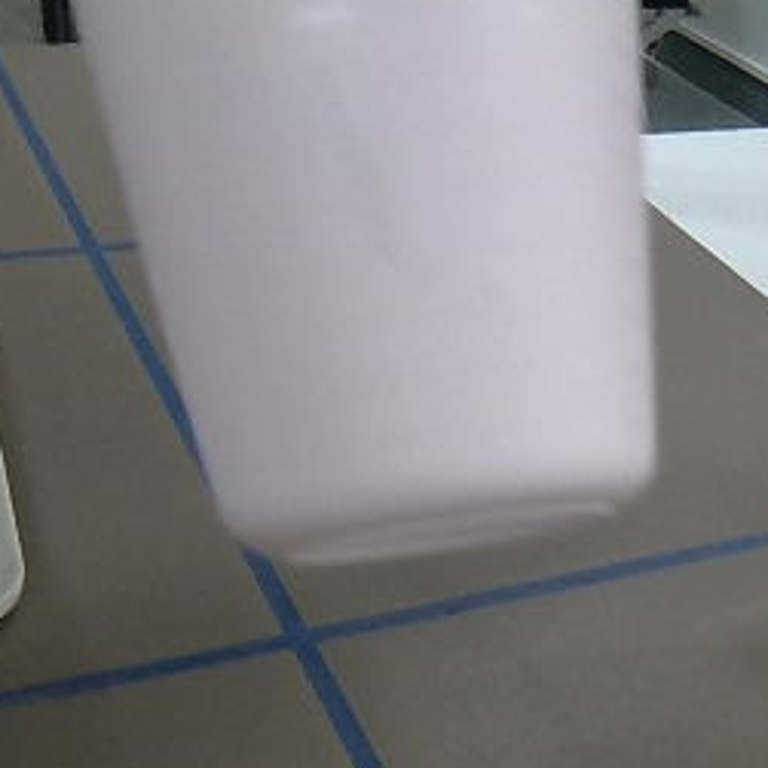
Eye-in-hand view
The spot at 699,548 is 0 millimeters above the table.
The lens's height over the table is 387 millimeters.
